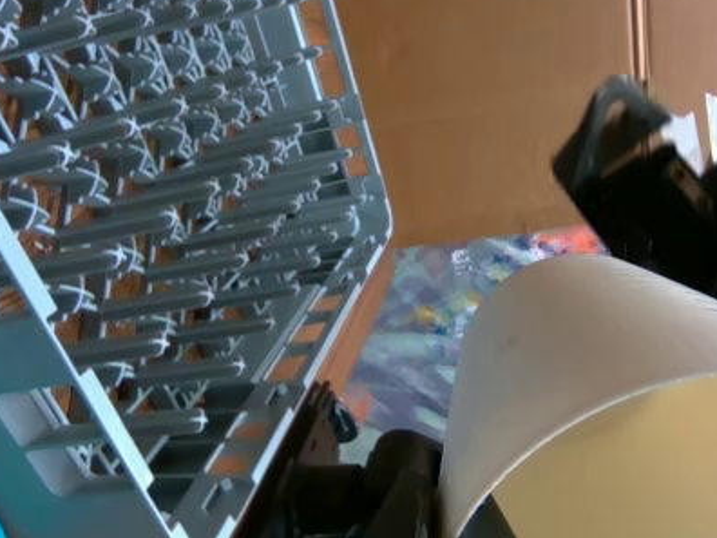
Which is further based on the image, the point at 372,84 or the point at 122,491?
the point at 372,84

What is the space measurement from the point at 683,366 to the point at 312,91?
63.4cm

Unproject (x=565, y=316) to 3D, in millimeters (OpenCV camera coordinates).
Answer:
(36, 8, 97)

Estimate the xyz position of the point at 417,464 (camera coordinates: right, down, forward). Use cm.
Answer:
(5.2, 17.2, 51.1)

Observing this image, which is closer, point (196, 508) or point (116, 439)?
point (116, 439)

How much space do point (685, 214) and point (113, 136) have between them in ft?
1.010

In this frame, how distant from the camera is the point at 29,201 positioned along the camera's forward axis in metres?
0.343

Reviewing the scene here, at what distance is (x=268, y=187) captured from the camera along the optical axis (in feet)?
2.014

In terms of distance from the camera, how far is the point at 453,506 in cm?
7.4

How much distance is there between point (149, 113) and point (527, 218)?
2.123ft

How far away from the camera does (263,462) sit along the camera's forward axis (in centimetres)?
38.8

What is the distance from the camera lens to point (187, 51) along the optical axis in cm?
50.1

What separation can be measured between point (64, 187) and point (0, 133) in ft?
0.144

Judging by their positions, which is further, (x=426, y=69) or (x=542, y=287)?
(x=426, y=69)

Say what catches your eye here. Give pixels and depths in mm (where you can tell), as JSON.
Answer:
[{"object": "grey dish rack", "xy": [131, 212]}, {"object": "cardboard wall", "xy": [475, 67], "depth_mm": 848}, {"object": "white cup", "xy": [710, 448], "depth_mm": 115}]

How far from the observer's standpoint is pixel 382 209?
710 mm

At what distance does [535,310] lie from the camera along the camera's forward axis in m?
0.107

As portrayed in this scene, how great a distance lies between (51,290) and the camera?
1.168ft
